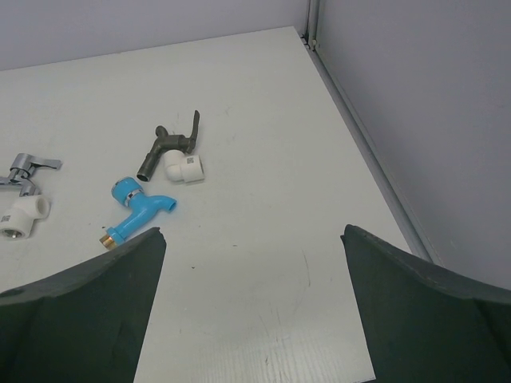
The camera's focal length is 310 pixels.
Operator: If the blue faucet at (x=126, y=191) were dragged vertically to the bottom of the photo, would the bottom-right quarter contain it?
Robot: no
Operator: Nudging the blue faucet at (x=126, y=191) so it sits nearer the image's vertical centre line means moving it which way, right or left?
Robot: right
